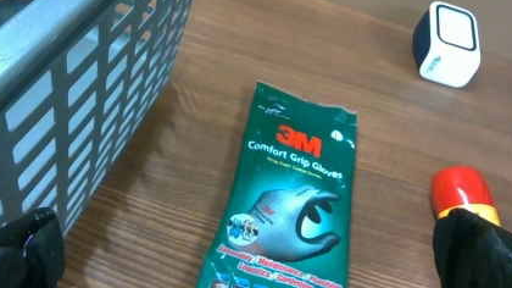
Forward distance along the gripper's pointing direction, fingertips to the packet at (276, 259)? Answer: 18.2 centimeters
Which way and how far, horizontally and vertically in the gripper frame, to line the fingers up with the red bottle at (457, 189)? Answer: 22.4 centimeters right and 22.0 centimeters down
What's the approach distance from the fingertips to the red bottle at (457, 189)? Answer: 27.3 centimeters
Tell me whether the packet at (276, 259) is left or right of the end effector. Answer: Right
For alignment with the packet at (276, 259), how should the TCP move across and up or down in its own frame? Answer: 1.9 centimeters right and 22.3 centimeters down
